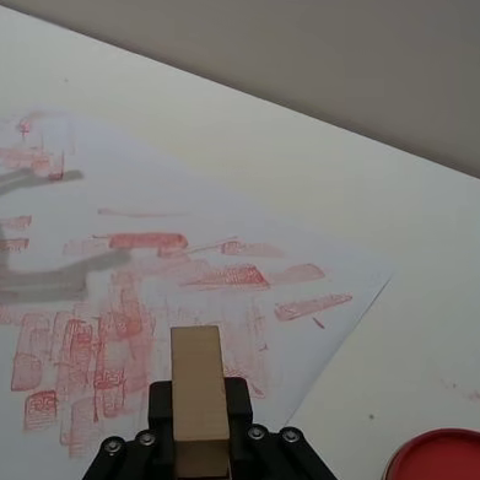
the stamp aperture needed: 1.7 cm
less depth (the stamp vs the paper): the stamp
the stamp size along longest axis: 4.9 cm
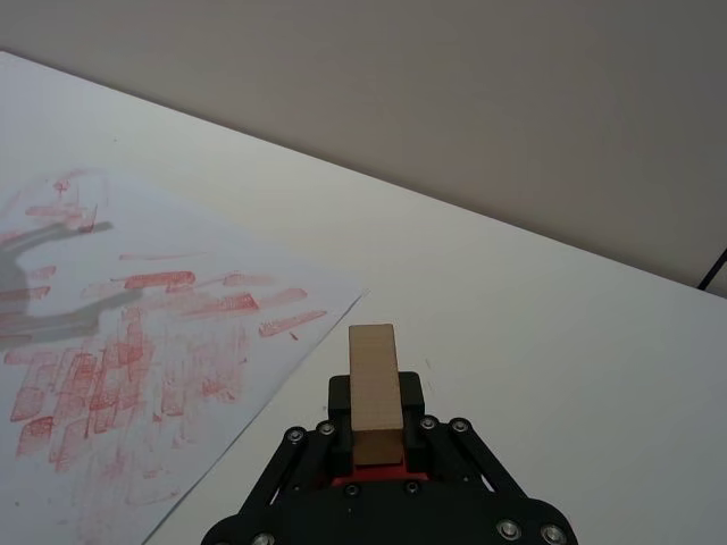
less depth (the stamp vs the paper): the stamp
